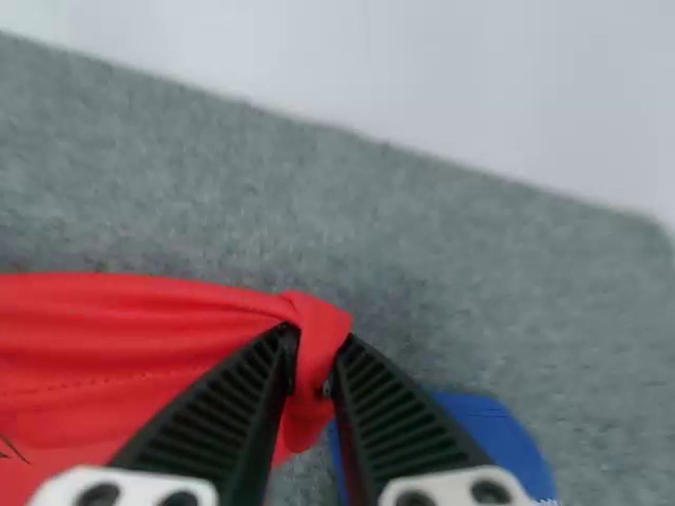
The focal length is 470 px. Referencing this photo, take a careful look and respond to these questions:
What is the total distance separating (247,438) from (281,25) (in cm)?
38.1

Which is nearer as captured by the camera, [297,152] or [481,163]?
[297,152]

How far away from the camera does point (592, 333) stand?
1.460 feet

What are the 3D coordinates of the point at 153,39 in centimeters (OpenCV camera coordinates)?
(-16.6, -18.3, 40.7)

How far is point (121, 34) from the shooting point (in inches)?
15.90

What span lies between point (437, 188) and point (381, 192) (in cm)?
6.2

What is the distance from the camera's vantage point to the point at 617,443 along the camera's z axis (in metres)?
0.395

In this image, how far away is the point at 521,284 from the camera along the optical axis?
0.447 metres

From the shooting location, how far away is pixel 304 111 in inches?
18.12

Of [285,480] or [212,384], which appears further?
[285,480]

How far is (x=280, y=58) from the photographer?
41.9cm

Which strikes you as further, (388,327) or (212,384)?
(388,327)

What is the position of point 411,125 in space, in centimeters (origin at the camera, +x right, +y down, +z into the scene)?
(6.4, -12.8, 47.8)

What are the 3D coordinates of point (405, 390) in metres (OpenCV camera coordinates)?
(0.012, 0.030, 0.103)

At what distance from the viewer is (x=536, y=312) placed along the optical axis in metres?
0.436

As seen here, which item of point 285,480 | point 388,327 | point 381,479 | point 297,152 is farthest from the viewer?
point 297,152

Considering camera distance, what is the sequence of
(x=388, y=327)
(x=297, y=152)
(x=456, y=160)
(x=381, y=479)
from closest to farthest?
(x=381, y=479) < (x=388, y=327) < (x=297, y=152) < (x=456, y=160)

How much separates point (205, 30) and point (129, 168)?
133 mm

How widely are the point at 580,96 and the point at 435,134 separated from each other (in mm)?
136

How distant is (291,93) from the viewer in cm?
44.7

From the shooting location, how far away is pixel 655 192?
1.776ft

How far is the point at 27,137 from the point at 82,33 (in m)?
0.107

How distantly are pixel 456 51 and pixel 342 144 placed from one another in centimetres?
13.0
